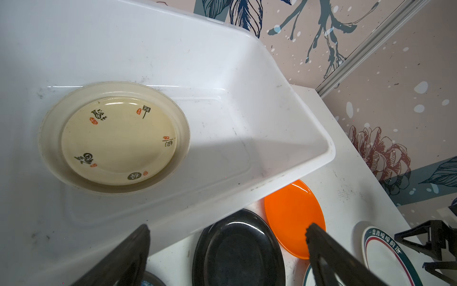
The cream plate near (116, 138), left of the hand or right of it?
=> Left.
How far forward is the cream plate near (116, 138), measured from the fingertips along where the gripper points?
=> Around 171 millimeters forward.
